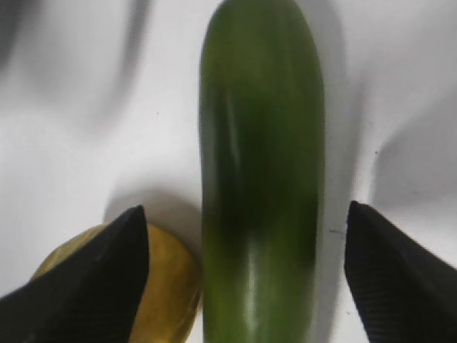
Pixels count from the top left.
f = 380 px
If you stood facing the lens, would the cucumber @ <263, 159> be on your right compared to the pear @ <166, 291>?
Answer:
no
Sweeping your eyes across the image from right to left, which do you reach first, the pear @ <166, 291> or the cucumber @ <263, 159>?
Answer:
the cucumber
